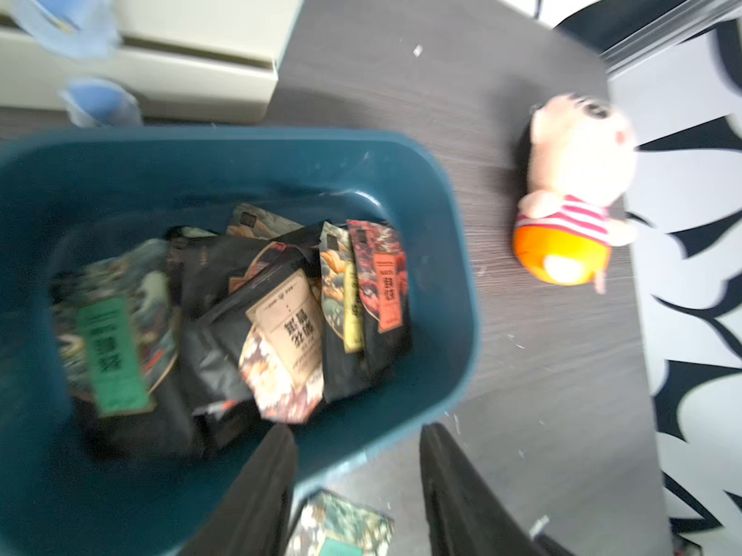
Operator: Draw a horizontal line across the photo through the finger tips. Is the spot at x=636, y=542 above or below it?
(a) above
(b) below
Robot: (b)
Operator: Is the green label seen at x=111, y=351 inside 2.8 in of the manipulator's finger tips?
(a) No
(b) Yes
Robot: (a)
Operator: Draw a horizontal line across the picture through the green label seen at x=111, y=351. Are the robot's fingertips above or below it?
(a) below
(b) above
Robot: (a)
